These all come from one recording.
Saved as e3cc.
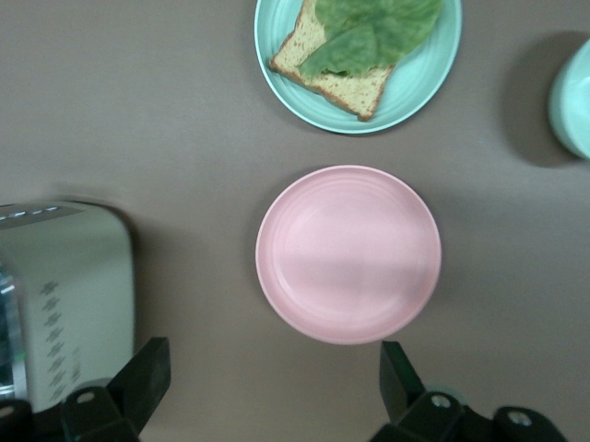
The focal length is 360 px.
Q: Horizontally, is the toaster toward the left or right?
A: left
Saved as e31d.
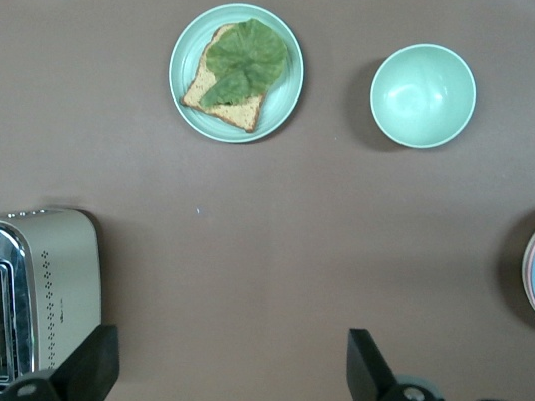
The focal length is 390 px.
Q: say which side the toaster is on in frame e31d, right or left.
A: left
